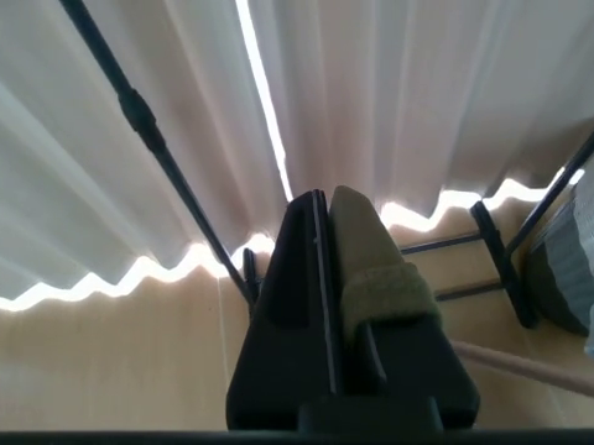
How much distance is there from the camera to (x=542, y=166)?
3.866 feet

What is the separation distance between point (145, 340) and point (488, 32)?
3.840ft

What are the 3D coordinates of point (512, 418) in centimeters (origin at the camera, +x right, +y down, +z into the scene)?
(53.2, 48.5, 100.7)

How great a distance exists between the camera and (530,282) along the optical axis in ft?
3.69

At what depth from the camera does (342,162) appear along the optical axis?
3.326ft

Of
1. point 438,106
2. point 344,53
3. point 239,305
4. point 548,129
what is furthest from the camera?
point 239,305

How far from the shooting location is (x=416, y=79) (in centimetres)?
83.0

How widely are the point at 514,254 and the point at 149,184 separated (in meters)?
1.04

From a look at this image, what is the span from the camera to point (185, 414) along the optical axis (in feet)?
3.65

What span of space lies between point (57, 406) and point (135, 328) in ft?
0.96

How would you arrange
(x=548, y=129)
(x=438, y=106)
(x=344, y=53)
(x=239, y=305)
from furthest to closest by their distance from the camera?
(x=239, y=305) → (x=548, y=129) → (x=438, y=106) → (x=344, y=53)

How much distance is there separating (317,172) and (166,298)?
641 millimetres

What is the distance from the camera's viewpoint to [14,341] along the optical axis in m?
1.28

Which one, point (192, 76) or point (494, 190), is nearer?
point (192, 76)

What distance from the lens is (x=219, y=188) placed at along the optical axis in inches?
40.61

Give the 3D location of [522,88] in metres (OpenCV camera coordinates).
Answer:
(0.495, -0.296, 0.896)

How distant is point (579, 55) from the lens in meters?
0.83

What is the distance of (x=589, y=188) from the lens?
33.43 inches

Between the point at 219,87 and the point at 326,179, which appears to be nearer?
the point at 219,87

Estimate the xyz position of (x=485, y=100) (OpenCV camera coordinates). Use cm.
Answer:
(42.8, -27.8, 92.8)

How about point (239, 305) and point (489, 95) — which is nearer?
point (489, 95)

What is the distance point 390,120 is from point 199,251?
733 mm

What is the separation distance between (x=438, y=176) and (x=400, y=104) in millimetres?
272
